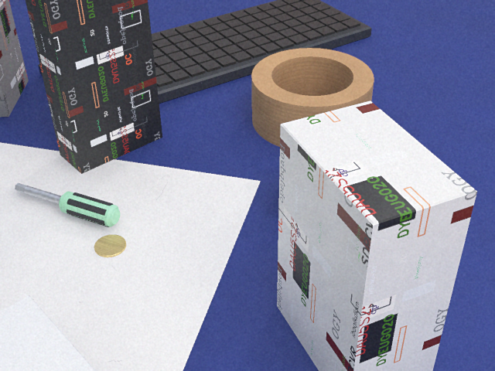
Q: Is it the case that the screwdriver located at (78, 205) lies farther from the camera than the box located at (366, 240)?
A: Yes.
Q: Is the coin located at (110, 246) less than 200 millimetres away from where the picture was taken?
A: No.
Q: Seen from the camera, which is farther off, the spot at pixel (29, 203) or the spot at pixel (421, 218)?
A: The spot at pixel (29, 203).
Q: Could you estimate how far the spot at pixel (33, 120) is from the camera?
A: 656 millimetres.
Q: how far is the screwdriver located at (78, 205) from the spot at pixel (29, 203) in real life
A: 56 millimetres.
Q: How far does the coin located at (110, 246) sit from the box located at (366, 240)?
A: 254 millimetres.
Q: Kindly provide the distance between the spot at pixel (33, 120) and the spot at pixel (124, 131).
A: 119 millimetres.
